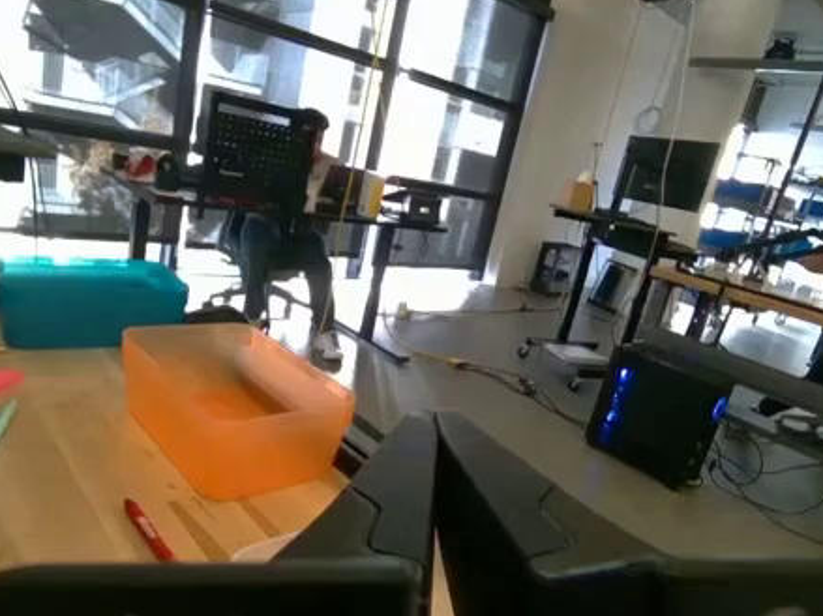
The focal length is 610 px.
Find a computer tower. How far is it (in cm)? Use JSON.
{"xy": [662, 405], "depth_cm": 261.0}
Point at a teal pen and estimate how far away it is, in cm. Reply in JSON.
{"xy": [0, 420], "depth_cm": 45.8}
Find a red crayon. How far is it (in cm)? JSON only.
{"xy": [150, 542], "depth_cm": 36.8}
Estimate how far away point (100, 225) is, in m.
3.561
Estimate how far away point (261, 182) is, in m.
2.540
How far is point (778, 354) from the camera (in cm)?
289.4
